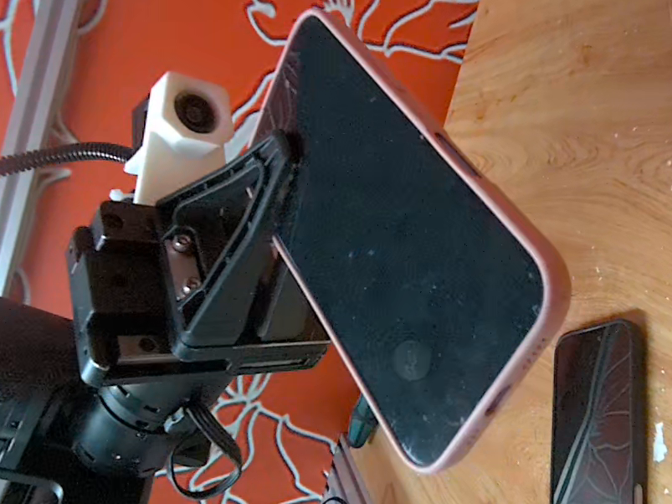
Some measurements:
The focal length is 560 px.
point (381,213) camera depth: 17.8 cm
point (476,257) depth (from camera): 14.4 cm
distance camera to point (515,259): 13.3 cm
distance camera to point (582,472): 30.9 cm
